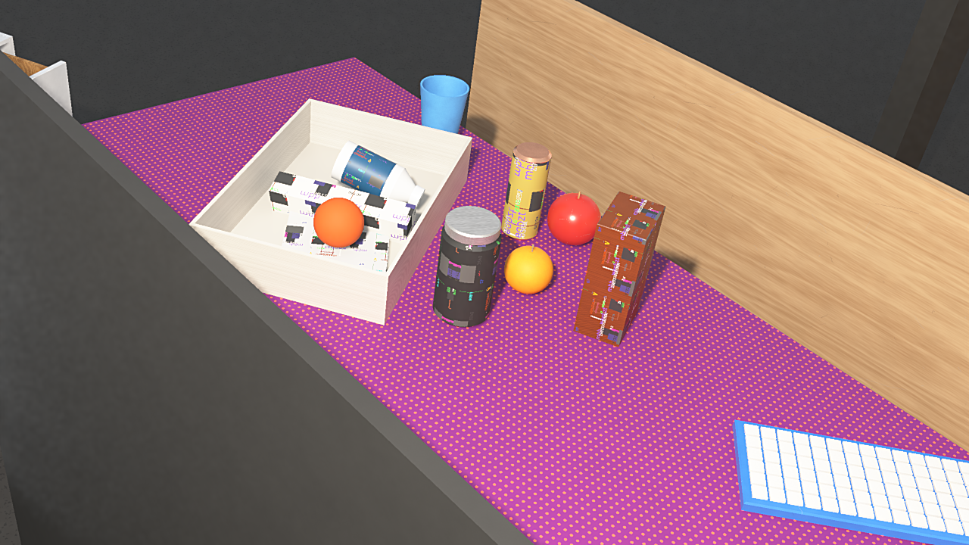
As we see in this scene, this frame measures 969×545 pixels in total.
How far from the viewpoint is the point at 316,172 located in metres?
1.548

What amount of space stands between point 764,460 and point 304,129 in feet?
2.760

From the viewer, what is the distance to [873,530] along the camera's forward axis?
43.20 inches

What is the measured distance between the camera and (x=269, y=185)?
1497 millimetres

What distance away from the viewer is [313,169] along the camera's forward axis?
5.099 feet

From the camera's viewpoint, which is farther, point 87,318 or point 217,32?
point 217,32

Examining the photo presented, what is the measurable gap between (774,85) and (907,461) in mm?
3220

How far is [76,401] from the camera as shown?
1354mm

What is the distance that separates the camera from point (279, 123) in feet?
5.443

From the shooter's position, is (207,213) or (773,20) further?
(773,20)

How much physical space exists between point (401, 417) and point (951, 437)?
3.058 ft

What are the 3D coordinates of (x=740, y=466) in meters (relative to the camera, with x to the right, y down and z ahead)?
(0.283, 0.214, 1.142)

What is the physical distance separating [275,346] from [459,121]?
2.757ft

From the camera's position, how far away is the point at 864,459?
3.836 ft

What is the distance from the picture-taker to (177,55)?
3.730 meters

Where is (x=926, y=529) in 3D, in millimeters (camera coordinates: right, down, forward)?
(469, 273, 1099)

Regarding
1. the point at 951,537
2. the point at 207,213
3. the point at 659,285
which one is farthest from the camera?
the point at 659,285

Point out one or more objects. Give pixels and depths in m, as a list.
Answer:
- keyboard (852, 484): 1.137 m
- box (618, 268): 1.244 m
